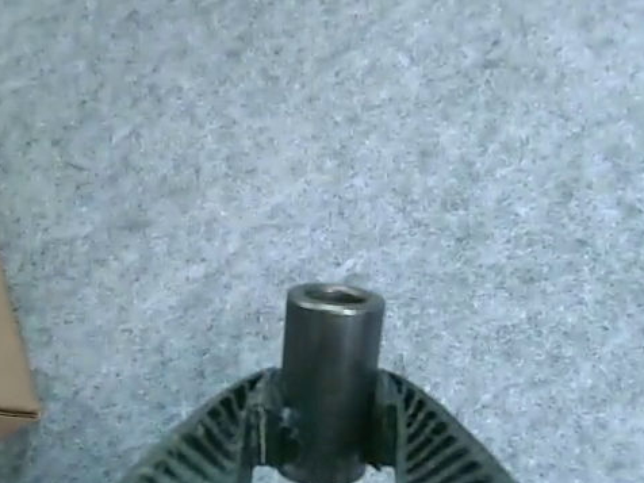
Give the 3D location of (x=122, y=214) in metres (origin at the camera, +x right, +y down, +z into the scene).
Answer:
(-0.074, -0.010, 0.233)

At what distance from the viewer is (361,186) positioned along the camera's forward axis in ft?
0.715

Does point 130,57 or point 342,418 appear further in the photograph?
point 130,57

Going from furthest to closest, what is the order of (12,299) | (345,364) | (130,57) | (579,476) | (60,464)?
(130,57) → (12,299) → (60,464) → (579,476) → (345,364)

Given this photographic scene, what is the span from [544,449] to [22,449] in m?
0.171

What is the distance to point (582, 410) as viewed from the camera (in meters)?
0.179

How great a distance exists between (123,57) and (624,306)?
0.694 feet

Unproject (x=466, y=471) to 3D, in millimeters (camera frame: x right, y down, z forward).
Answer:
(22, 36, 93)

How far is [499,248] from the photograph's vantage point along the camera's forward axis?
20.1cm

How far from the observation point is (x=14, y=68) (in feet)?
0.877

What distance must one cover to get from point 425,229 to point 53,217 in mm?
140

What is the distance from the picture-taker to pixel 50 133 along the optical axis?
0.252m

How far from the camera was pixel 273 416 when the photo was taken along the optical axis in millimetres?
115

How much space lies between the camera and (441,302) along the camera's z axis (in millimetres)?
198

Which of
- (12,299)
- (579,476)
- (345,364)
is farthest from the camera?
(12,299)

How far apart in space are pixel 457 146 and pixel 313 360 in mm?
126

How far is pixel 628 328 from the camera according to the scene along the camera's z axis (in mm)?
184

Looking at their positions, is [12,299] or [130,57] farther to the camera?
[130,57]

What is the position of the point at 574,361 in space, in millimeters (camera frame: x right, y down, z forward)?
(78, 37, 184)

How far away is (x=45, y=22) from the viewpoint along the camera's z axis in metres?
0.273

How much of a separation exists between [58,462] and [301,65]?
0.165 m

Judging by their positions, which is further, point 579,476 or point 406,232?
point 406,232

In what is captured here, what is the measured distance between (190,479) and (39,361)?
15.0 cm
